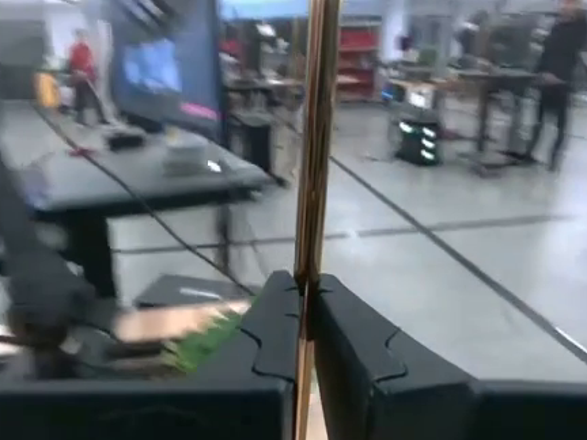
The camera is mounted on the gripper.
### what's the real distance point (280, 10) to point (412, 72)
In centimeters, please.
173.9 cm

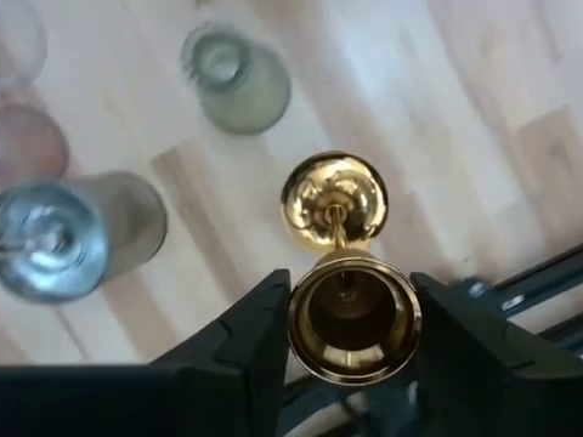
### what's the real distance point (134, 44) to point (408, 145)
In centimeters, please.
22.4 cm

